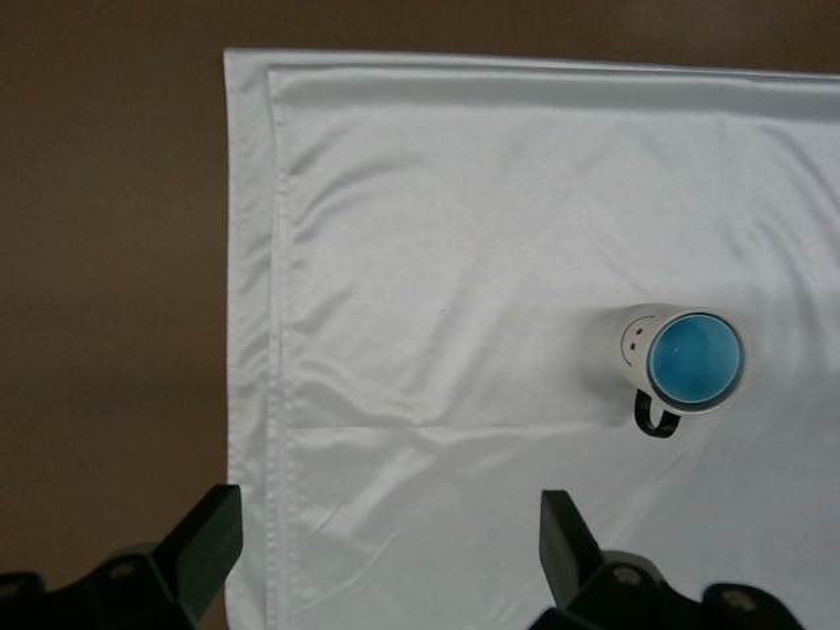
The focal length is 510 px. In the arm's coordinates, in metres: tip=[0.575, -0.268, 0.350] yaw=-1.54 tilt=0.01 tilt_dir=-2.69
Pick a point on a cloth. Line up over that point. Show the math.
Cloth: pixel (450, 222)
Where the gripper would land: (412, 348)
Offset right in the image ≈ 0.041 m
Offset up in the image ≈ 0.124 m
Image right, in the arm's axes = (cos(yaw), sin(yaw)) = (cos(-1.54), sin(-1.54)) = (0.031, -1.000)
Image up, in the arm's axes = (-sin(yaw), cos(yaw)) = (1.000, 0.031)
Move = offset right × image right + offset up × image up = 0.041 × (0.031, -1.000) + 0.124 × (1.000, 0.031) = (0.125, -0.037) m
Target = tip + move = (0.575, -0.268) + (0.125, -0.037) = (0.700, -0.305) m
Length of the move = √(0.125² + (-0.037)²) = 0.130 m
Lined up to begin with (within 0.02 m)? 0.130 ≥ 0.02, so no
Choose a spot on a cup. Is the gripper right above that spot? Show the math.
Cup: pixel (680, 355)
Where the gripper would land: (412, 348)
Offset right in the image ≈ 0.232 m
Offset up in the image ≈ 0.000 m
Image right, in the arm's axes = (cos(yaw), sin(yaw)) = (cos(-1.54), sin(-1.54)) = (0.031, -1.000)
Image up, in the arm's axes = (-sin(yaw), cos(yaw)) = (1.000, 0.031)
Move = offset right × image right + offset up × image up = 0.232 × (0.031, -1.000) + 0.000 × (1.000, 0.031) = (0.007, -0.232) m
Target = tip + move = (0.575, -0.268) + (0.007, -0.232) = (0.582, -0.500) m
Length of the move = √(0.007² + (-0.232)²) = 0.232 m
Lined up (within 0.02 m)? 0.232 ≥ 0.02, so no
